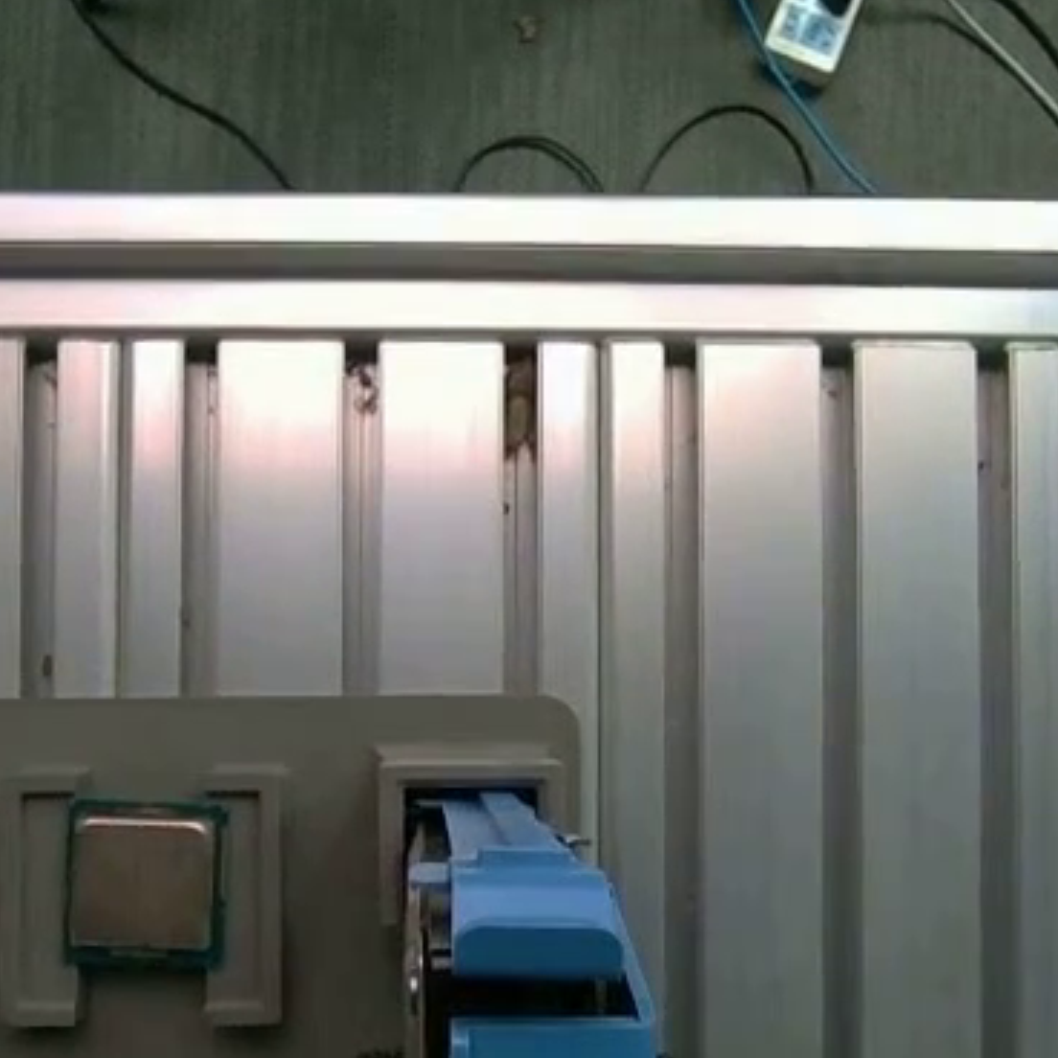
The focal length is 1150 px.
- Can I get the width of the small square grey chip?
A: 1.0 cm
B: 1.9 cm
C: 3.5 cm
- C
- How far from the camera would you say the small square grey chip is?
A: 14.9 cm
B: 26.0 cm
C: 8.6 cm
D: 45.3 cm
- B
